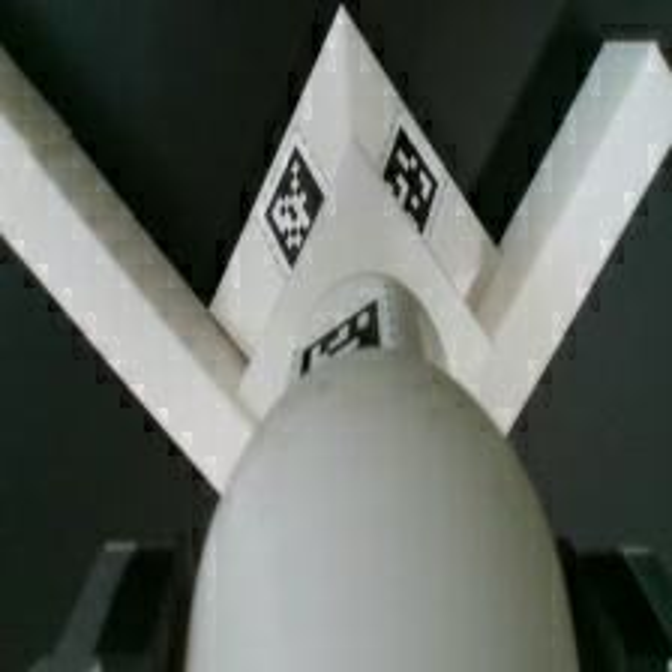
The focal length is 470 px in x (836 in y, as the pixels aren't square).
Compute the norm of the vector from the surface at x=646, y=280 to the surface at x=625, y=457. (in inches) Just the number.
1.9
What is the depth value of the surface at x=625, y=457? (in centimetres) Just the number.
22.6
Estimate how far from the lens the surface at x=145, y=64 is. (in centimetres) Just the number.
18.3
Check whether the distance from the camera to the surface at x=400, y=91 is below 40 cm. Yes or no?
yes
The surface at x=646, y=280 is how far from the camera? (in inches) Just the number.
8.3
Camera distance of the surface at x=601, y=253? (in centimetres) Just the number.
17.4
